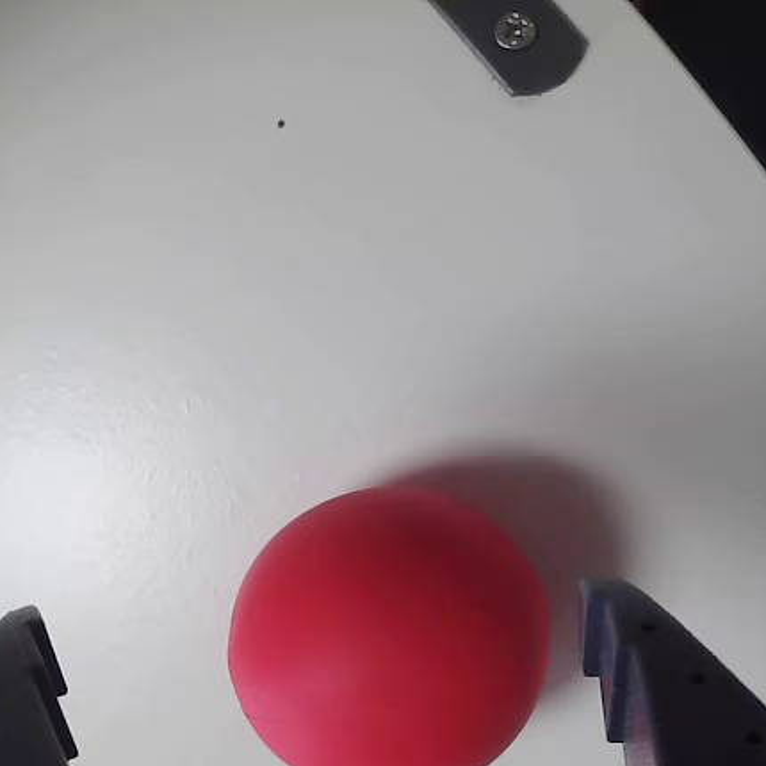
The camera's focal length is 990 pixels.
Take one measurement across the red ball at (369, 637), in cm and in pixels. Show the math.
Actual size ≈ 5.8 cm
Opposite edges: (233, 615), (546, 667)
Size in pixels = √((546 - 233)² + (667 - 615)²) = 317 px
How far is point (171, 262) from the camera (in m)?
0.200
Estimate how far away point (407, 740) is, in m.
0.159
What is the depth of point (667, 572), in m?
0.208
